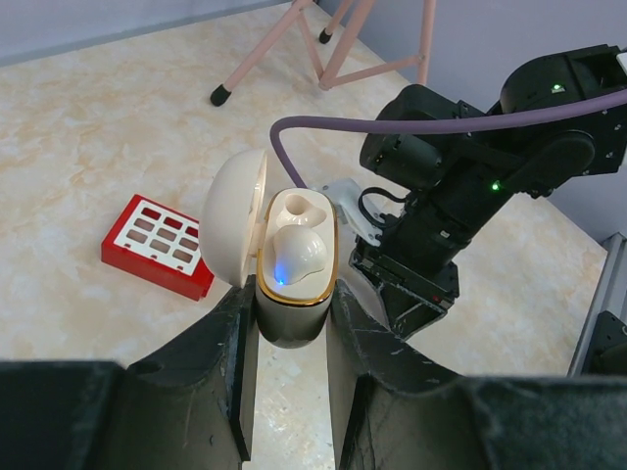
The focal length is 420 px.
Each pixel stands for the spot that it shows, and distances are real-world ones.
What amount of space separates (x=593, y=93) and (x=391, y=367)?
0.856ft

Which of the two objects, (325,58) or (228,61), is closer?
(228,61)

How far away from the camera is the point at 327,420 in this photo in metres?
0.381

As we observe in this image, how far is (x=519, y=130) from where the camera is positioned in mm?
281

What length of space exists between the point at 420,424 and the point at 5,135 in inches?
19.65

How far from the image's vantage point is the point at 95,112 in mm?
467

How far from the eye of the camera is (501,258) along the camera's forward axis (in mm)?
603

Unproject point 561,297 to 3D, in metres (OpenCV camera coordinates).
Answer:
(0.346, 0.087, 0.607)

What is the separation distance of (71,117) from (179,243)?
0.210 metres

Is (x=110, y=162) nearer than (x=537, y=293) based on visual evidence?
Yes

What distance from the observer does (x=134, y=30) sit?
590 mm

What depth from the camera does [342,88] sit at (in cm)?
68.7

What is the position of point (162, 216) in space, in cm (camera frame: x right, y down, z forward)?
(-14.2, -1.7, 38.9)

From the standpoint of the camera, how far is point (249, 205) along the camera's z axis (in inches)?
4.42

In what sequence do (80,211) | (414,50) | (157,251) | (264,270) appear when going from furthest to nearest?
(414,50), (80,211), (157,251), (264,270)

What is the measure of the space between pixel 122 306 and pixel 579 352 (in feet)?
1.806

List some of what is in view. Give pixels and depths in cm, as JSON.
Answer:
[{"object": "charging case", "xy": [292, 284], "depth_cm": 11.2}]

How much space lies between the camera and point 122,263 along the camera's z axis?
37.0cm
